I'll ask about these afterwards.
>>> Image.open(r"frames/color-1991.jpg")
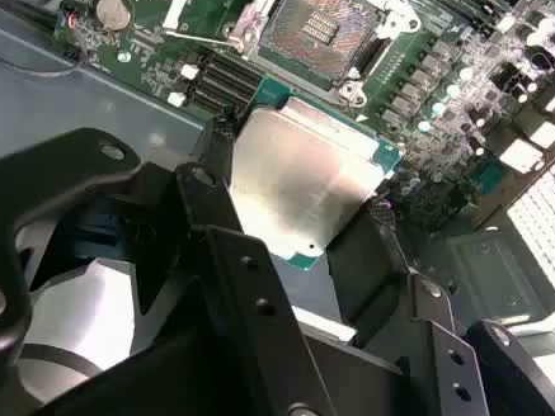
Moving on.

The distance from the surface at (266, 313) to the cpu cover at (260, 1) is 248 millimetres.
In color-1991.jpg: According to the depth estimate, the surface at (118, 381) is 67 millimetres from the camera.
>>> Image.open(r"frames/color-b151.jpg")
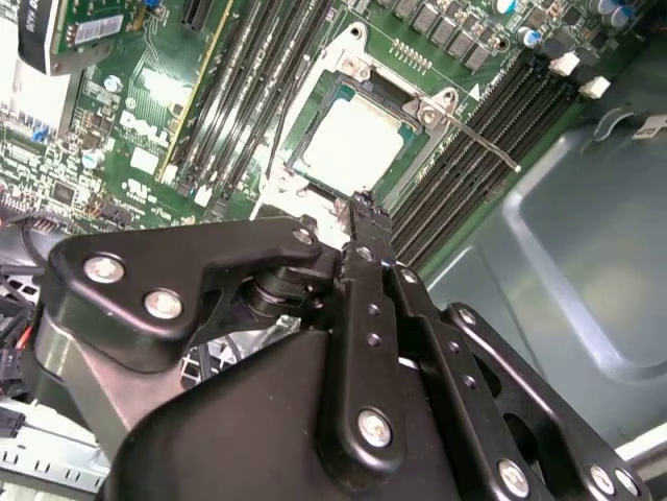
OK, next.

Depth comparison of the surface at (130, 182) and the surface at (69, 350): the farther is the surface at (130, 182).
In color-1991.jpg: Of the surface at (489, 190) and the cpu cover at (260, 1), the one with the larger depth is the surface at (489, 190).
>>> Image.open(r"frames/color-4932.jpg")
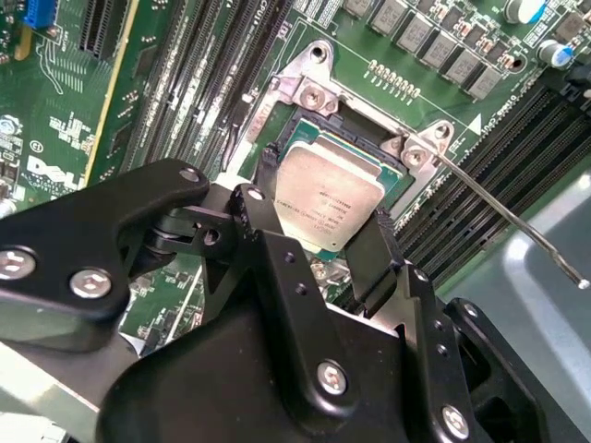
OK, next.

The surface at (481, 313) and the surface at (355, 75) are 91 millimetres apart.
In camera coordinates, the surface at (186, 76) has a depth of 130 millimetres.
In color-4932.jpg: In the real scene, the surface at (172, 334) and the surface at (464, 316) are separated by 169 millimetres, point to point.
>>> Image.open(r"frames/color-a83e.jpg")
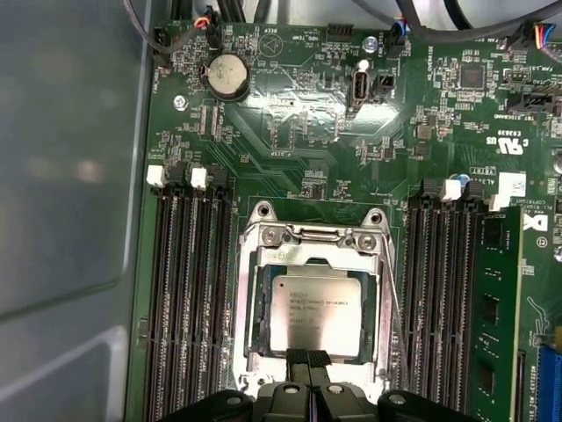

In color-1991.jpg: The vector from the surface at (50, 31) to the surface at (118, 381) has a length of 312 millimetres.
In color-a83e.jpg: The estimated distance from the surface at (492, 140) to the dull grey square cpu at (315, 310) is 122 millimetres.
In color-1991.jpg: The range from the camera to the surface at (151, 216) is 107 millimetres.
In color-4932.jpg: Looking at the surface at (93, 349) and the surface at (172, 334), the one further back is the surface at (172, 334).
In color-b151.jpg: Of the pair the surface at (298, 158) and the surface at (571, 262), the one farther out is the surface at (298, 158).
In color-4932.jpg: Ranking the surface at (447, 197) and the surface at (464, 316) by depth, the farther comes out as the surface at (447, 197).
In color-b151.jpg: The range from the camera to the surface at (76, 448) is 250 millimetres.
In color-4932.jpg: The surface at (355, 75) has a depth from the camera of 130 millimetres.
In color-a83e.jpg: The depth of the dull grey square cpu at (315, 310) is 164 millimetres.
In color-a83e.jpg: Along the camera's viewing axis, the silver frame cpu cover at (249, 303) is 172 millimetres out.
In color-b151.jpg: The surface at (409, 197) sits 239 millimetres from the camera.
